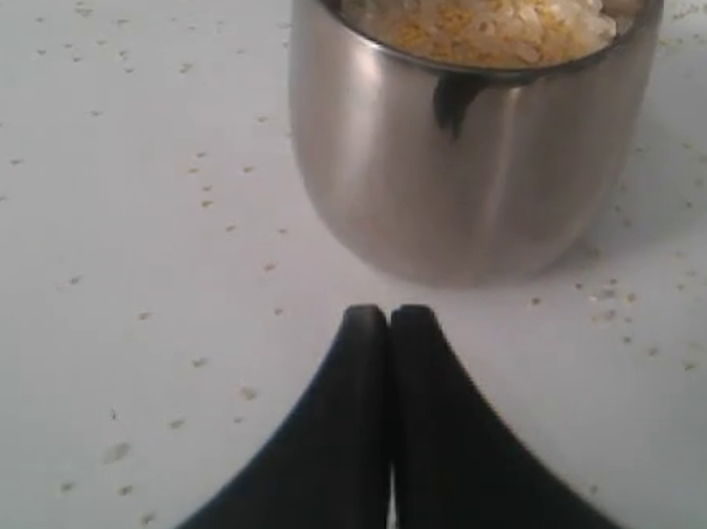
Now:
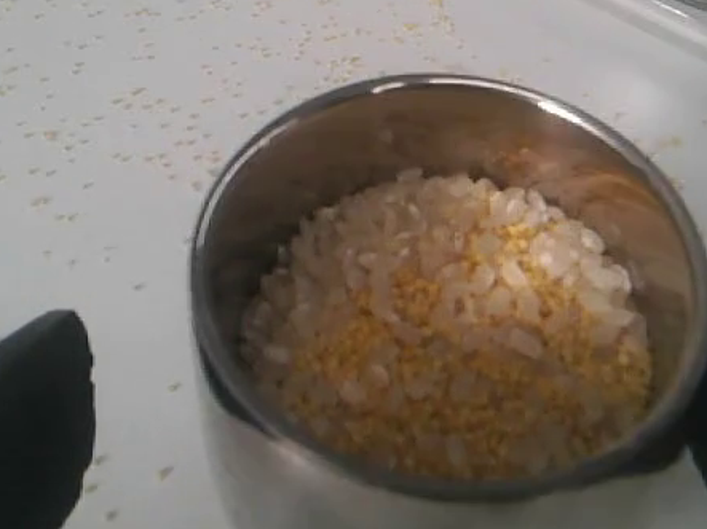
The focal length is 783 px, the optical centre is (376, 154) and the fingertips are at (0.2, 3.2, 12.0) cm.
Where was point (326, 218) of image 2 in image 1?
out of view
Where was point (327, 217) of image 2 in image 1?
out of view
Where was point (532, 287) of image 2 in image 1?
[540, 23]
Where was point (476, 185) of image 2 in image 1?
out of view
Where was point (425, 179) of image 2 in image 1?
out of view
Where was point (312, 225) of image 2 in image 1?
out of view
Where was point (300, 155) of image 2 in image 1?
out of view
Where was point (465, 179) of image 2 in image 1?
out of view
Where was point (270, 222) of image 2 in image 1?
out of view
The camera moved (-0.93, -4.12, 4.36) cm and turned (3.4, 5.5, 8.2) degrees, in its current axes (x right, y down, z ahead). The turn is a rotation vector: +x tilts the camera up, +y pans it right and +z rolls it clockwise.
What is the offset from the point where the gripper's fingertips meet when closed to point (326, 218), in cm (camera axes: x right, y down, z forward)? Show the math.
In image 1: out of view, so can't triangulate
Depth by eye ≈ 13.4 cm
Right of the camera = (x − centre x) × depth ÷ focal length = (326 − 376) × 13.4 ÷ 783 = -0.9 cm
Down from the camera = (y − centre y) × depth ÷ focal length = (218 − 154) × 13.4 ÷ 783 = 1.1 cm
From the fingertips = (right, down, depth) − fingertips = (-0.9, 1.1, 13.4) − (0.2, 3.2, 12.0) = (-1.1, -2.1, 1.4) cm
Is that point where the fingertips would close? no
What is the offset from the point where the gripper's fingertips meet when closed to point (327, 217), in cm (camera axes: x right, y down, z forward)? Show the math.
In image 1: out of view, so can't triangulate
Depth by eye ≈ 13.4 cm
Right of the camera = (x − centre x) × depth ÷ focal length = (327 − 376) × 13.4 ÷ 783 = -0.8 cm
Down from the camera = (y − centre y) × depth ÷ focal length = (217 − 154) × 13.4 ÷ 783 = 1.1 cm
From the fingertips = (right, down, depth) − fingertips = (-0.8, 1.1, 13.4) − (0.2, 3.2, 12.0) = (-1.0, -2.1, 1.4) cm
Is that point where the fingertips would close? no
